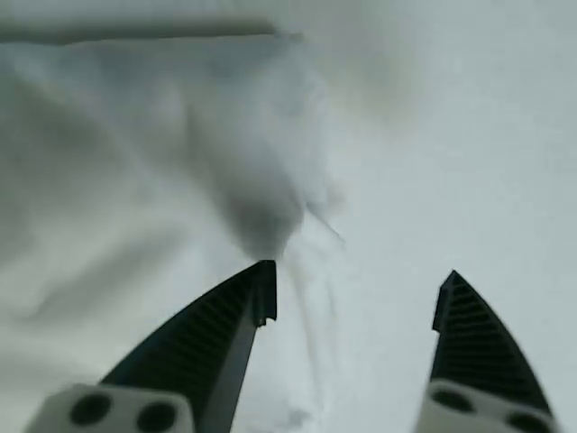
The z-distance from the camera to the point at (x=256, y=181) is 17.0 centimeters.
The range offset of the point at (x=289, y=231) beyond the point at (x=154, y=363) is 9.2 centimeters.
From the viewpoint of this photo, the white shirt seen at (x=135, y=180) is 16.1 centimeters away.
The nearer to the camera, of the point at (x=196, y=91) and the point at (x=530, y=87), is the point at (x=196, y=91).
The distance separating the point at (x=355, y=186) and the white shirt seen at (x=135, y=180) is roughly 9.2 centimeters.
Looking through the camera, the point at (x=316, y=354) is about 19.9 centimeters away.
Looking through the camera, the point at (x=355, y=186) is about 18.0 centimeters away.
